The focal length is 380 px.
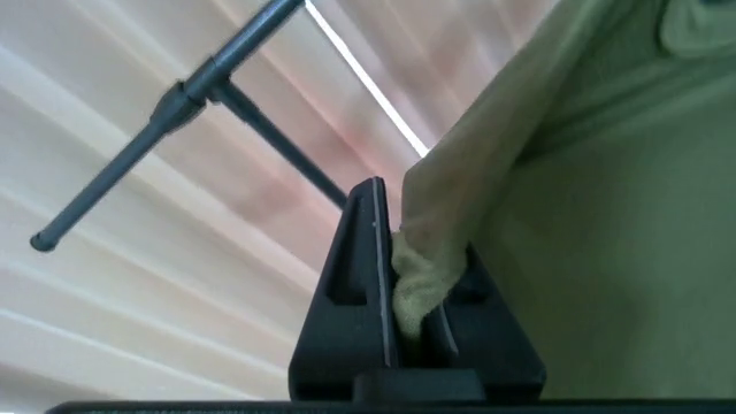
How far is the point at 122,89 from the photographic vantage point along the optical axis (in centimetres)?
54.3

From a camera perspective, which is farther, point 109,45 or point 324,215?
point 324,215

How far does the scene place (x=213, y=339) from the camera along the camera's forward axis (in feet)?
2.989

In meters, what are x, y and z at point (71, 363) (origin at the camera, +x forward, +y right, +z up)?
(0.897, -0.713, -0.384)

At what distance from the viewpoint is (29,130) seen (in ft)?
1.849

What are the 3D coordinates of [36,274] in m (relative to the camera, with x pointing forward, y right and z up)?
(0.729, -0.649, -0.135)

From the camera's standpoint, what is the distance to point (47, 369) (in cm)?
89.5

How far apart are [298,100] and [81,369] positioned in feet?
2.913

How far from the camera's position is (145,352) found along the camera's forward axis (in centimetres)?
90.6

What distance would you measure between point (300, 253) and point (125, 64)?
1.454 ft

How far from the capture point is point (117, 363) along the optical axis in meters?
0.920

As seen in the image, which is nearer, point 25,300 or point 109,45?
point 109,45

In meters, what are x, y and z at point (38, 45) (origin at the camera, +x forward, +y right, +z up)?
(0.497, -0.438, 0.215)

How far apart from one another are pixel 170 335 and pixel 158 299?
0.132 meters

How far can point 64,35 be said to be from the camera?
49.3 centimetres

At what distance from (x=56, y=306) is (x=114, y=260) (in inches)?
7.95

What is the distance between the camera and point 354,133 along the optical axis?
2.096 ft

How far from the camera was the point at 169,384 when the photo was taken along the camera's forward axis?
39.45 inches

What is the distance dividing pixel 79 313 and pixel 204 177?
0.468 metres

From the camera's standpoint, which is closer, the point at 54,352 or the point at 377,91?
the point at 377,91

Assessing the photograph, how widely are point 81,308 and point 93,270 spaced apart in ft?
0.424
